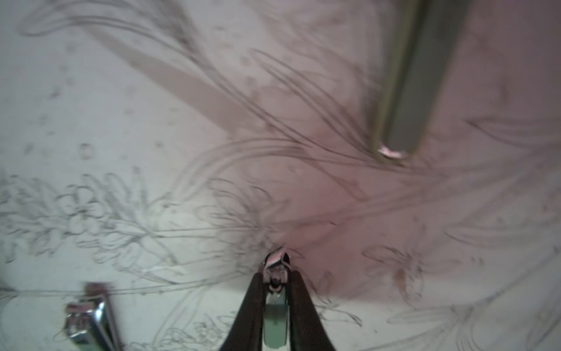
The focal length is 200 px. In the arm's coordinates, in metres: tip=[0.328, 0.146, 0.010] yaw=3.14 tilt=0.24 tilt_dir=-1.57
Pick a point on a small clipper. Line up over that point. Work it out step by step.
Small clipper: pixel (88, 323)
Spot straight below the gripper: (277, 284)
Error right in the image ≈ -0.088 m
Error up in the image ≈ -0.015 m
Image right, in the arm's axes = (cos(yaw), sin(yaw)) = (cos(3.14), sin(3.14)) = (-1.000, 0.002)
Image up, in the arm's axes = (-sin(yaw), cos(yaw)) = (-0.002, -1.000)
Move = error right × image right + error up × image up = -0.088 × (-1.000, 0.002) + (-0.015) × (-0.002, -1.000) = (0.088, 0.015) m
Goal = tip + move = (0.328, 0.146) + (0.088, 0.015) = (0.416, 0.161) m
Length of the move = √(0.088² + 0.015²) = 0.089 m
Lined up before the move (within 0.02 m)? 0.089 ≥ 0.02, so no
